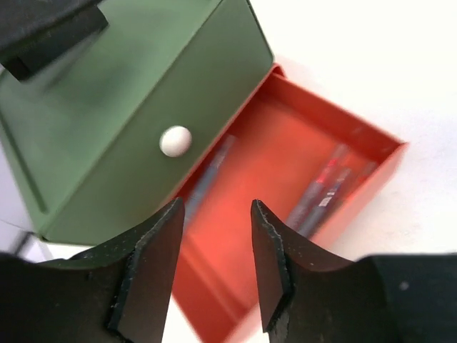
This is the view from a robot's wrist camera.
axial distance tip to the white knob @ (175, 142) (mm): 47
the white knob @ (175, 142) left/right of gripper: left
